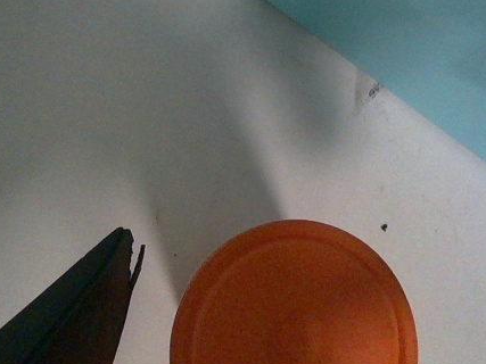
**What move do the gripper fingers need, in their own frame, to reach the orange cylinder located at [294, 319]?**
0.1 in to the left / 0.1 in down / 0.8 in back

